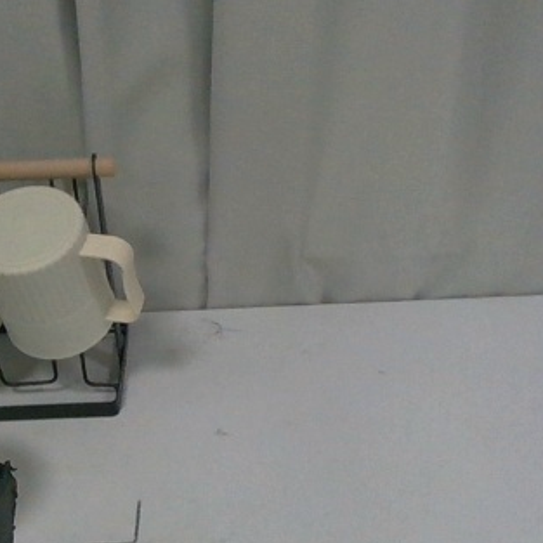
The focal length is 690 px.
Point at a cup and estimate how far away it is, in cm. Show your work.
Location: (35, 255)
Edge pixels: (19, 189), (95, 342)
Span in the image = √((95 − 19)² + (342 − 189)²) = 171 px
True span ≈ 11.3 cm
Depth = focal length × true span / span in the image = 690 × 11.3 / 171 = 45.6 cm
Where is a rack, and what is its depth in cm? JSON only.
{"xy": [51, 394], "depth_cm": 53.1}
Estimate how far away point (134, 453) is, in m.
0.48
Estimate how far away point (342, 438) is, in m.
0.49
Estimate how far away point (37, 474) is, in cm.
46.5
